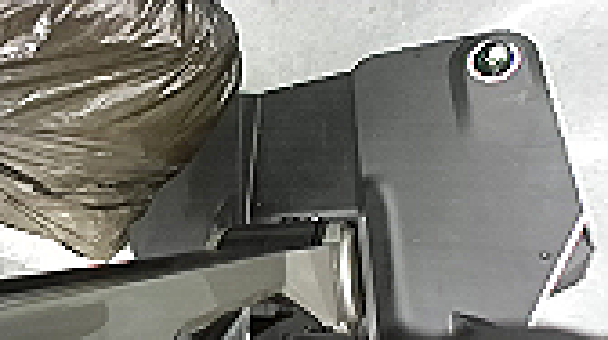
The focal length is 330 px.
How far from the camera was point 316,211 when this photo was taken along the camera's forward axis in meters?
0.469

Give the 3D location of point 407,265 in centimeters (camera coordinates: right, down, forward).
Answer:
(12.0, 11.1, 37.8)

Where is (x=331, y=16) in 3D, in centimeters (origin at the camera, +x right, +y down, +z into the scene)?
(6.5, -36.1, 76.7)

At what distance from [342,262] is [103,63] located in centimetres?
27.9

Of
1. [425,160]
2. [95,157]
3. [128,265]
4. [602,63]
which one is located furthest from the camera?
[602,63]

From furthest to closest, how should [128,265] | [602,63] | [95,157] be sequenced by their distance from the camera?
[602,63] > [95,157] > [128,265]

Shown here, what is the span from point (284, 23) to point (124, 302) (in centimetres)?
79.5

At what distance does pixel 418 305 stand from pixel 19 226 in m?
0.412

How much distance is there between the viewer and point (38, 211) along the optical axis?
0.294 metres

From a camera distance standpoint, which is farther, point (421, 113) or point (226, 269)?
point (421, 113)

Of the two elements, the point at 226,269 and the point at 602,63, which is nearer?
the point at 226,269

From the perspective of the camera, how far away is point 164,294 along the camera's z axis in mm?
162

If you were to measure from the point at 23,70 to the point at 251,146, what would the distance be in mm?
323

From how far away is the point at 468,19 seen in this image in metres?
0.661

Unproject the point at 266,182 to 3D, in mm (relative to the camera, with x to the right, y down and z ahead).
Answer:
(-59, 20, 517)

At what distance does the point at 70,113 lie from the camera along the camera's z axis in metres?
0.263

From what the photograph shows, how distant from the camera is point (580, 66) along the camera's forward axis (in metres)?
0.585

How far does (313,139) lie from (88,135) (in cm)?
30.7

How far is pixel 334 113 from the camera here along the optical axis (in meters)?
0.505

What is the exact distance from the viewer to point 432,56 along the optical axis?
426mm

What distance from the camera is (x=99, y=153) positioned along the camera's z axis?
287 mm

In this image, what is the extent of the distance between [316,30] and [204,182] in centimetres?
47.4

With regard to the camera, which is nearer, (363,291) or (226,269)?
(226,269)
